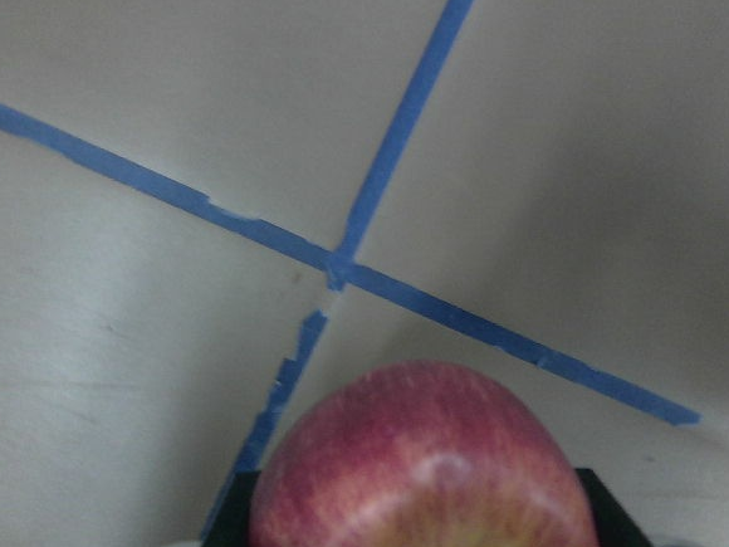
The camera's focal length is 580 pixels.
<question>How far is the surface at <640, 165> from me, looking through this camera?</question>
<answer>about 26.3 centimeters</answer>
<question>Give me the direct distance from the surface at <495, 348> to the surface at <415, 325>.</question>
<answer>about 3.9 centimeters</answer>
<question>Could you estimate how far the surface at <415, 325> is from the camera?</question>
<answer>about 26.2 centimeters</answer>
